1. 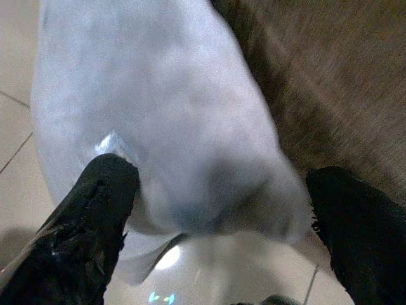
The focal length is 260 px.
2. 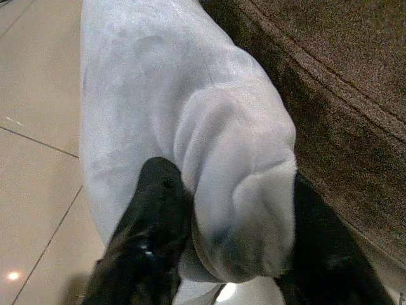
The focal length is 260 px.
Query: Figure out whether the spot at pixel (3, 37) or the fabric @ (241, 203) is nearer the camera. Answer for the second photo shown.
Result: fabric @ (241, 203)
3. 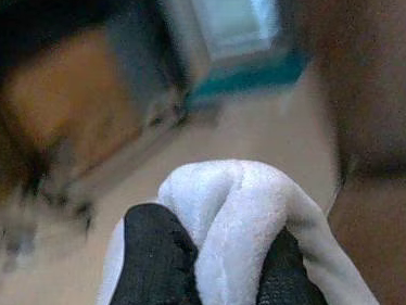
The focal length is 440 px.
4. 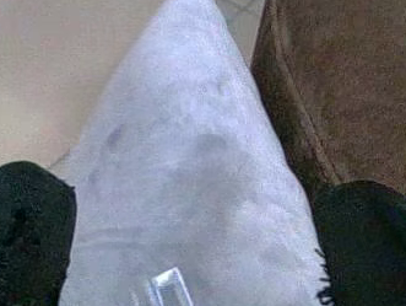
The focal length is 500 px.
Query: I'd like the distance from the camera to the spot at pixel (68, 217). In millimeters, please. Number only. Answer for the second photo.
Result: 507
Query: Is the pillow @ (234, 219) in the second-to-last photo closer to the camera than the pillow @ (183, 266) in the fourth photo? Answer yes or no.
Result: yes
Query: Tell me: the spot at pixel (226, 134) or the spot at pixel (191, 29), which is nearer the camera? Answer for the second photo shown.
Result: spot at pixel (226, 134)
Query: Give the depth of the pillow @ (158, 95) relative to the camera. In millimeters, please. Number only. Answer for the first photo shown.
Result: 101
